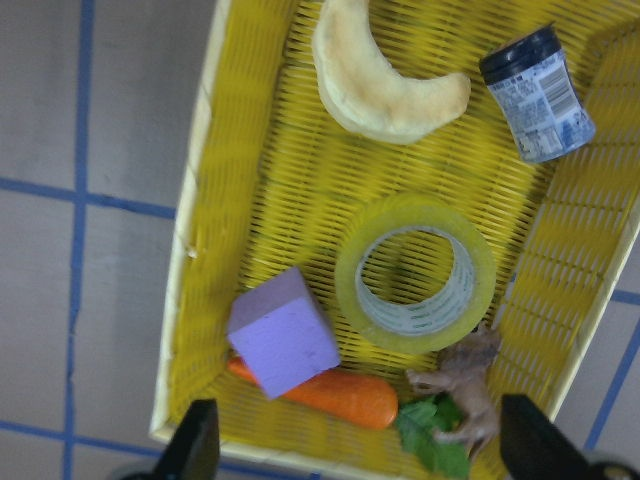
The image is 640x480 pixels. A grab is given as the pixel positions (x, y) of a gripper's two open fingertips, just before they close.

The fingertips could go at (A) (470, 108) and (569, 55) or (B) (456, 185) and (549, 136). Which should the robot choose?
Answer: A

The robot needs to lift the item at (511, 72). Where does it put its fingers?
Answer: [[483, 122], [572, 72]]

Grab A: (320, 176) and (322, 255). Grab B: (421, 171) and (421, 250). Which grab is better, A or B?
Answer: B

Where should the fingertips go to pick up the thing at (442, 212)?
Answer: [[438, 256], [494, 234]]

